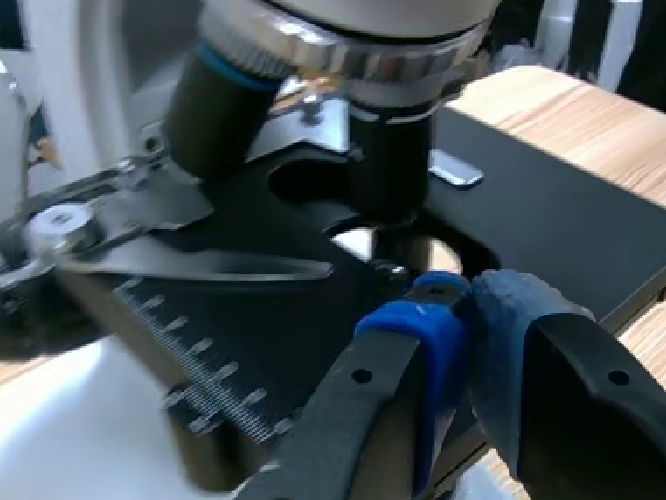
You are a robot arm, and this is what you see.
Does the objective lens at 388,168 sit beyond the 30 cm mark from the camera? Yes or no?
no

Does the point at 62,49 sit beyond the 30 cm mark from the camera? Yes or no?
no

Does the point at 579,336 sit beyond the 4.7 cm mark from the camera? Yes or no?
yes

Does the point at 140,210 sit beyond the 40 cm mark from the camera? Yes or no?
no

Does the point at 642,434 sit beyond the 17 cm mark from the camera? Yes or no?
no

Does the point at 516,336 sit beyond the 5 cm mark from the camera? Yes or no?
yes

